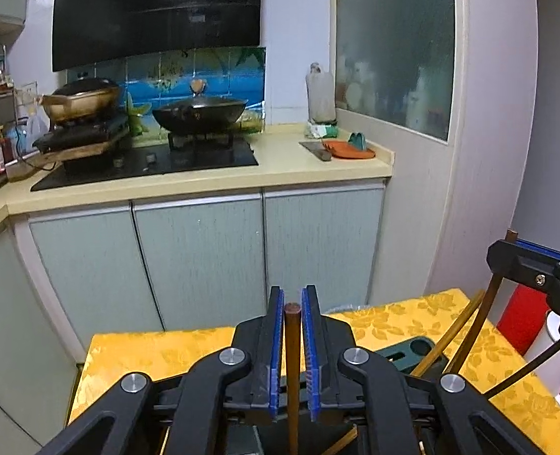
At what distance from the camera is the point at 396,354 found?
0.219 meters

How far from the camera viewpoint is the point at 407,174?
813 millimetres

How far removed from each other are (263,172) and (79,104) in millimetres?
631

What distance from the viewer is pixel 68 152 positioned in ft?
2.502

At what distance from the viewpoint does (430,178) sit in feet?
2.360

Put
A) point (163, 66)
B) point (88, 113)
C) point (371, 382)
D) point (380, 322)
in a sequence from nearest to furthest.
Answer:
point (371, 382) → point (380, 322) → point (88, 113) → point (163, 66)

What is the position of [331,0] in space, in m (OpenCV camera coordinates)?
(0.221, -0.996, 1.092)

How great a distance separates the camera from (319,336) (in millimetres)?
91

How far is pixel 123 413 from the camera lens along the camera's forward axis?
0.055m

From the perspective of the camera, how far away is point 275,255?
94.6 cm

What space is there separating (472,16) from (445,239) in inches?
21.61

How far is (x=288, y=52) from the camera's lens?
1184 mm

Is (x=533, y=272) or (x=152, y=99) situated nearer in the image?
(x=533, y=272)

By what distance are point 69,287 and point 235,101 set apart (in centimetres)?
81.5

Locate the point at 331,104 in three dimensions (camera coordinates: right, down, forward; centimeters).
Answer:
(21.1, -51.0, 121.3)

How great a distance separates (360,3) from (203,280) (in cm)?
111.9

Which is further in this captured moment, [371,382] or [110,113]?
[110,113]

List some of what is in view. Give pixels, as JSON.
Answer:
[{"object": "dark brown chopstick", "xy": [292, 371]}]
